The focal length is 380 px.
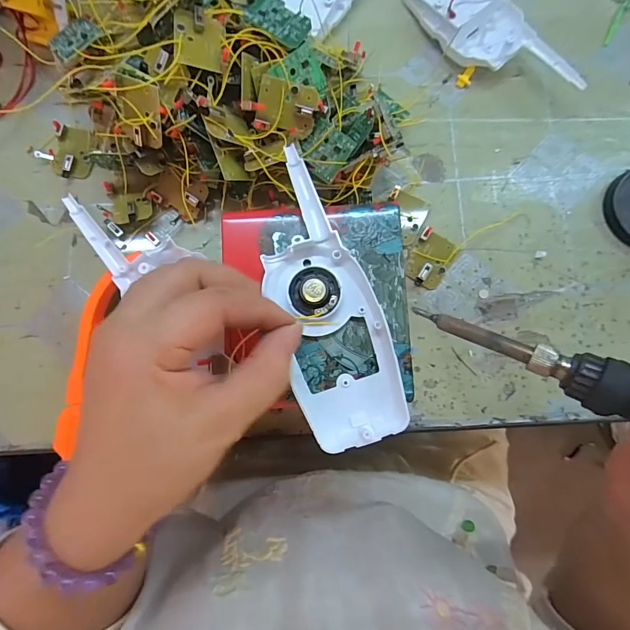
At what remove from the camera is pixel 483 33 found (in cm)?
33.5

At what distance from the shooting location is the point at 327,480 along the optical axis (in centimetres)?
31.1

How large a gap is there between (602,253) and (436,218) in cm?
13.5

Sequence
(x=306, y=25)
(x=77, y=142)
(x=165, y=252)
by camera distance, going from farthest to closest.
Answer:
1. (x=77, y=142)
2. (x=306, y=25)
3. (x=165, y=252)

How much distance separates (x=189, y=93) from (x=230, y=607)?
1.026 ft

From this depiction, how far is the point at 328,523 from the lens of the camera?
0.873 ft

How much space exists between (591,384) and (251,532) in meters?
0.22

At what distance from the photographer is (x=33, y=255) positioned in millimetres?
309

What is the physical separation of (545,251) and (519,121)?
0.375 ft

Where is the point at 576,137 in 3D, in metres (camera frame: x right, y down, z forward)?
(0.222, -0.152, 0.338)

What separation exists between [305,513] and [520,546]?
316 mm

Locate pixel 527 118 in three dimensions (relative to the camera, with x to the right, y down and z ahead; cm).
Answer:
(18.0, -16.8, 33.6)

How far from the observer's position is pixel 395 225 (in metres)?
0.23

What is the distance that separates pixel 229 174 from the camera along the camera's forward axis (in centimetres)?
27.1

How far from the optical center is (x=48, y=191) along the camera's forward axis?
0.32 metres

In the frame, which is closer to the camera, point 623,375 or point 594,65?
point 623,375

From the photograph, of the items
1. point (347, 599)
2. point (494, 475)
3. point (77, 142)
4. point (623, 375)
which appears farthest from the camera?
point (494, 475)

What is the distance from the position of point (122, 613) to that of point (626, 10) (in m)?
0.60

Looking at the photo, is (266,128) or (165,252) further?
(266,128)

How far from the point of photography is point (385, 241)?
226mm

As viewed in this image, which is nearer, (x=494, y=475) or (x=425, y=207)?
(x=425, y=207)

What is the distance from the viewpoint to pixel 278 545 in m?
0.24

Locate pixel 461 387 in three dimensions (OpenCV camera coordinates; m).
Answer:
(0.114, 0.057, 0.308)
